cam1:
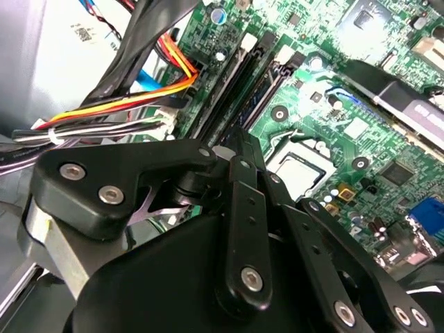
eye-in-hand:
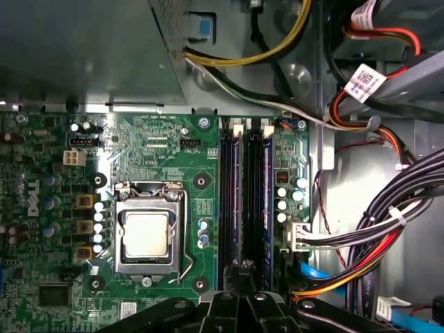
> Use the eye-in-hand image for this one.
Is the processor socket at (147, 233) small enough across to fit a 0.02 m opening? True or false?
False
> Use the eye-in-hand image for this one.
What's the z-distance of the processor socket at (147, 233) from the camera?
About 0.194 m
